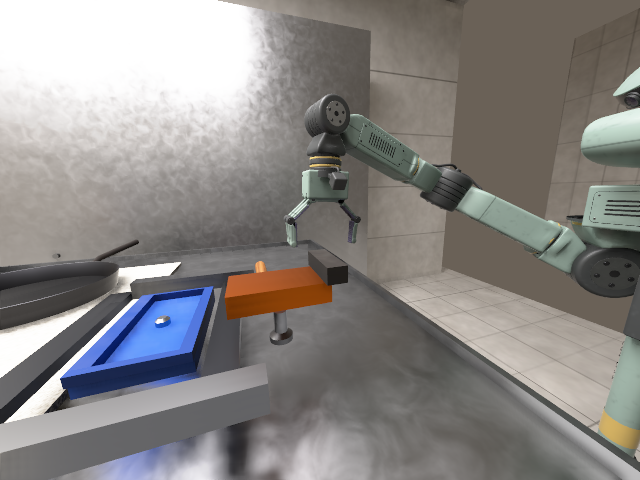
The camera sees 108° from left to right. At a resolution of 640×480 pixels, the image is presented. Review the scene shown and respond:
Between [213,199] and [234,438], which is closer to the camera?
[234,438]

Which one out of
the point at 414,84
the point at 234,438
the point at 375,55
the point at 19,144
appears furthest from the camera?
the point at 414,84

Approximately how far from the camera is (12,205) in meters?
1.44

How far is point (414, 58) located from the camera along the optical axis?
258.0 centimetres

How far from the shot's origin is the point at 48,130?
1428mm

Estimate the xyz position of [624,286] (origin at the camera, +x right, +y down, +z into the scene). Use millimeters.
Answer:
(608, 93, 468)

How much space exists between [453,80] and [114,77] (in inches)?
128.82

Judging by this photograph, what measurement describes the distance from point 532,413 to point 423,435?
149 mm

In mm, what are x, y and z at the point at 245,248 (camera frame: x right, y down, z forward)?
(-378, 43, 1190)

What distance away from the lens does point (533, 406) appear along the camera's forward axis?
0.969 ft

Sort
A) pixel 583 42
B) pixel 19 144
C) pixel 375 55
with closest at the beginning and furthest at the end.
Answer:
pixel 19 144
pixel 375 55
pixel 583 42

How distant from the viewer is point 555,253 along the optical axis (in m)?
0.52

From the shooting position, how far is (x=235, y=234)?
1.87 metres

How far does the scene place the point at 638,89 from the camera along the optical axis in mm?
403

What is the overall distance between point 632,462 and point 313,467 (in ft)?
1.00

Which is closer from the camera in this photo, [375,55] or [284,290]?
[284,290]

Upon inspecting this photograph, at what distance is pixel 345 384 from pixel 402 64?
3.18m

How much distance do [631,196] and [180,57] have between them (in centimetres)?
218.0

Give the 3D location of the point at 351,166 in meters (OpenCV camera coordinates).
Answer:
(0.276, -0.645, 2.058)

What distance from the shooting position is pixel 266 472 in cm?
23.9

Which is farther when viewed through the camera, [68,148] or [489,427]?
[68,148]

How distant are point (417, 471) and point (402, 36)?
11.103ft

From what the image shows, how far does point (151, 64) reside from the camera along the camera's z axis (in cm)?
151.7
